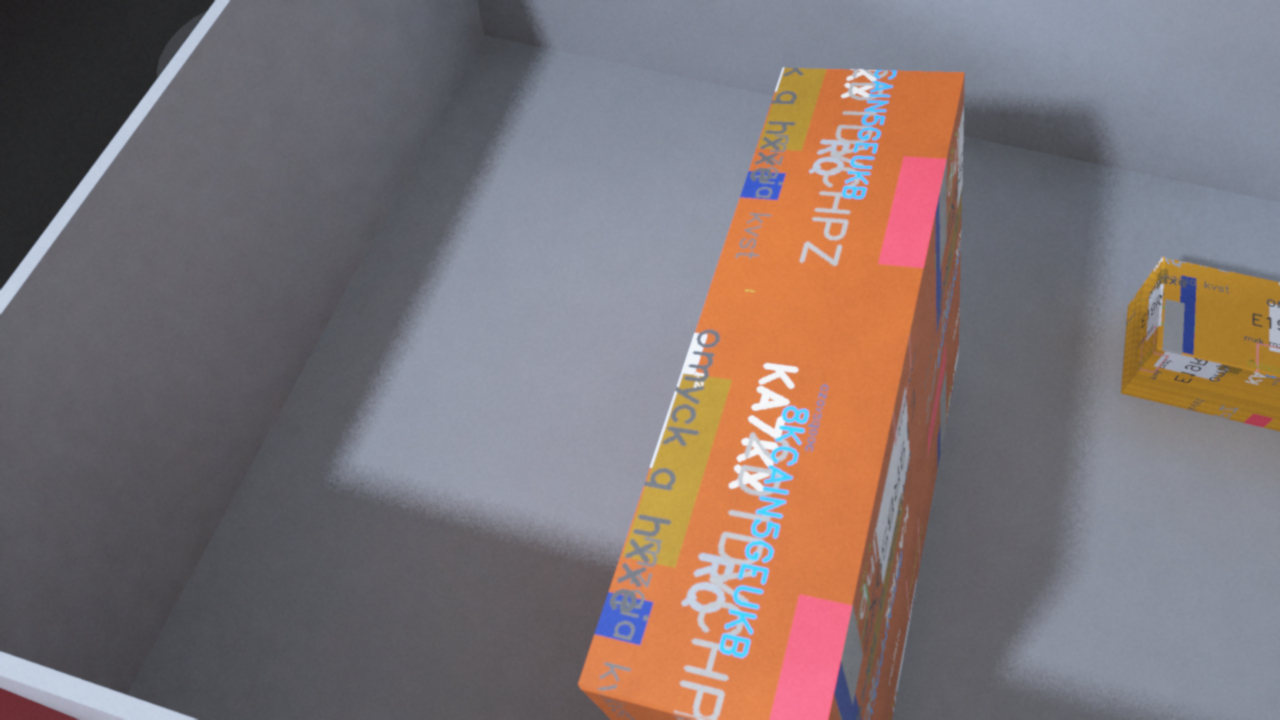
### Has the point at (1091, 719) got more than 9.3 inches of space between it and the camera? Reply YES or NO.
YES.

### Estimate depth: the point at (982, 608).
Close to 16.3 inches.

### the point at (670, 124) further than 40 inches from cam
Reply YES or NO.
NO.

### How far from the camera would you say the point at (976, 122) is?
Close to 20.9 inches.

### Check: the point at (138, 508) nearer than 7 inches to camera? Reply YES or NO.
NO.

### Which of the two, the point at (163, 475) or the point at (990, 228), is further from the camera?
The point at (990, 228) is further away.

### If I drew a straight line from the point at (163, 475) to the point at (138, 508), how long would it be?
About 0.6 inches, straight-line.

### How far are the point at (976, 122) and the point at (670, 124) from each other?
Estimated: 6.2 inches.

